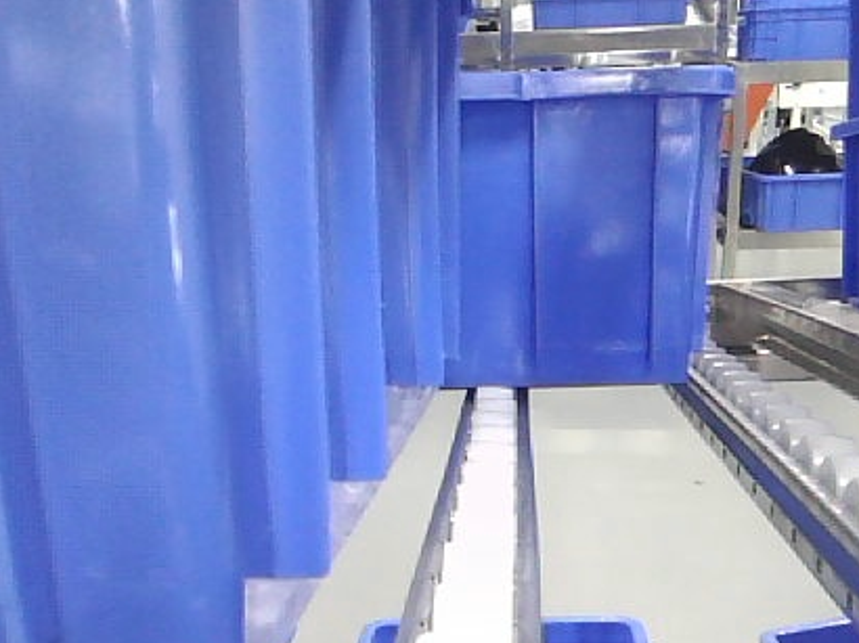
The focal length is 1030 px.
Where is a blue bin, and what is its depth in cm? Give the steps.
Position in the image: (589, 166)
Opposite edges: (461, 219), (712, 232)
Size in the image = sqrt((712 - 461)**2 + (232 - 219)**2) = 251 px
Actual size ~ 14.5 cm
Depth = focal length * actual size / size in the image = 1030 * 14.5 / 251 = 59.5 cm
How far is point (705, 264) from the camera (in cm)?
61.0
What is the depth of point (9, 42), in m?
0.17
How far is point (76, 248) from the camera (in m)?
0.18
